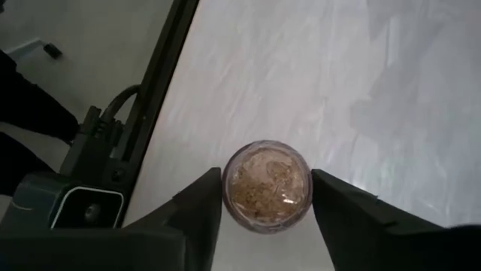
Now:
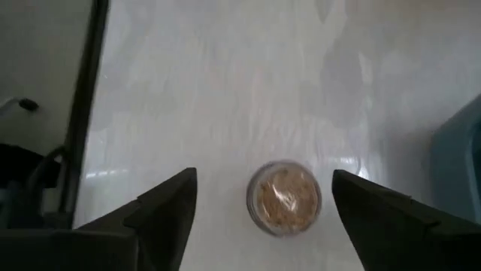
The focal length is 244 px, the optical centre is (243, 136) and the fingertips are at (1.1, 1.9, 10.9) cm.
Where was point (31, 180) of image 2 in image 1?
[107, 114]
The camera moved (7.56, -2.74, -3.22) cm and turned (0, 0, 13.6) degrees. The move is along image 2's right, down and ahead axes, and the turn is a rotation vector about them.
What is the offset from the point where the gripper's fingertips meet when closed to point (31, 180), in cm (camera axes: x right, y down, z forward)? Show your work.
Match in image 1: (107, 114)
Lens distortion: small
Without the rotation = (107, 114) rotated by (0, 0, -13.6) degrees = (106, 147)
Shift in x = 106 - 31 = 75 px
Pixels from centre = 106 - 243 = -137 px
Depth = (focal length · move right - pixels from centre · move ahead) / shift = (244 · 7.56 - (-137) · (-3.22)) / 75 = (1844.64 - 441.14) / 75 = 1403.5 / 75 = 18.7 cm
Right of the camera ≈ -16.5 cm
Down from the camera ≈ 3.4 cm
Offset = (right, down, depth) - fingertips = (-16.5, 3.4, 18.7) - (1.1, 1.9, 10.9) = (-17.6, 1.5, 7.8) cm
Between the fingers? no
